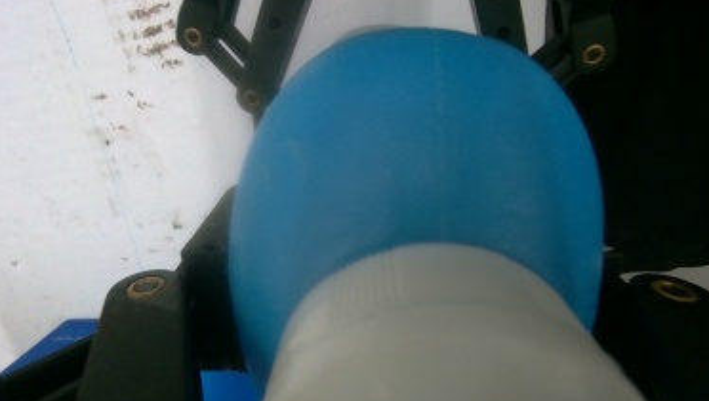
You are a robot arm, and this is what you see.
**depth from camera for point column 698, row 178
Round it.**
The distance between the lens and point column 698, row 178 is 14 in.

**Let me know the depth of the blue bottle at column 414, row 174. Round it.**
The blue bottle at column 414, row 174 has a depth from the camera of 3 in.

**what is distance of point column 145, row 396 to the camera
Round it.**
Looking through the camera, point column 145, row 396 is about 2 in away.

**depth of point column 635, row 149 relative to point column 666, row 382, how much more
Round it.**
Subtracting the depth of point column 666, row 382 from that of point column 635, row 149 gives 12 in.

